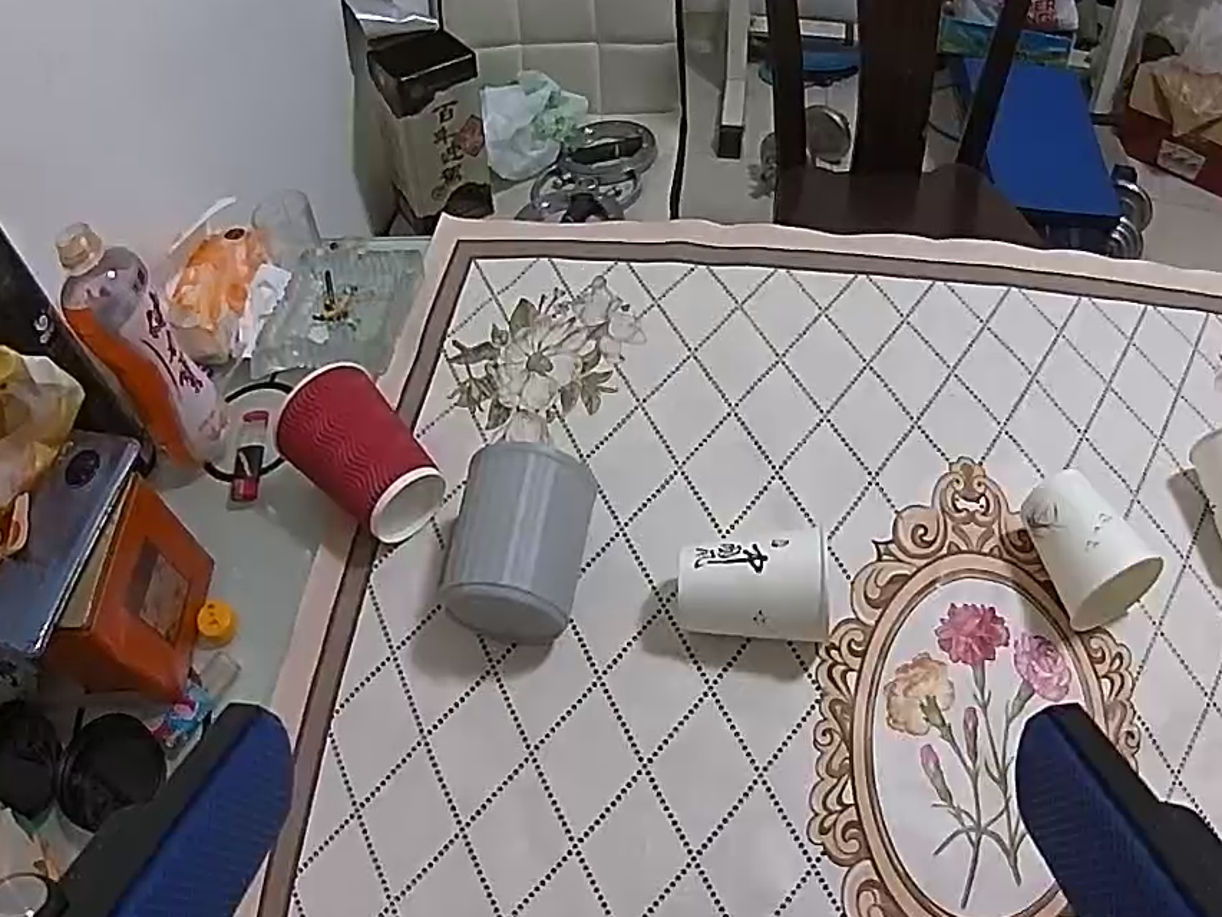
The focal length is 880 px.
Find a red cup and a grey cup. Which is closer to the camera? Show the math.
Red cup: pixel (343, 432), depth ~ 55.6 cm
Grey cup: pixel (518, 543), depth ~ 50.2 cm
Compare the depths: 50.2 < 55.6
Closer to the camera: grey cup
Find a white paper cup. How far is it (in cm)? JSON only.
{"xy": [1100, 568], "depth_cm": 47.8}
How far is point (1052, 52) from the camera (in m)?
1.807
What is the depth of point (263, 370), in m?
0.677
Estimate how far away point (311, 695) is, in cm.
52.3
